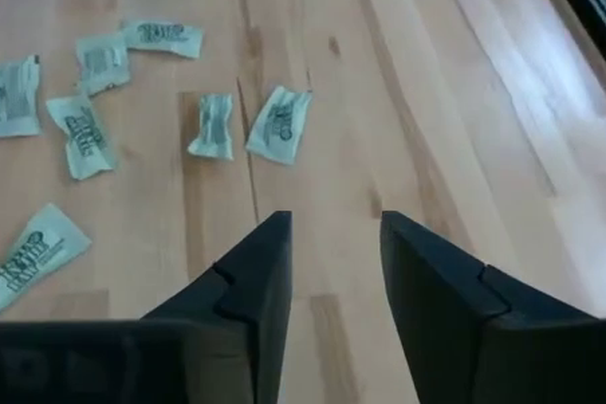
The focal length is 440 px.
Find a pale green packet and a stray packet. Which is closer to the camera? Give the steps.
Pale green packet: at (52, 242), depth ≈ 24.6 cm
Stray packet: at (278, 126), depth ≈ 30.8 cm
Depths: 24.6 < 30.8
Closer: pale green packet
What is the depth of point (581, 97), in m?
0.391
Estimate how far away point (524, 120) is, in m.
0.364
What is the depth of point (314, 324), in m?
0.254
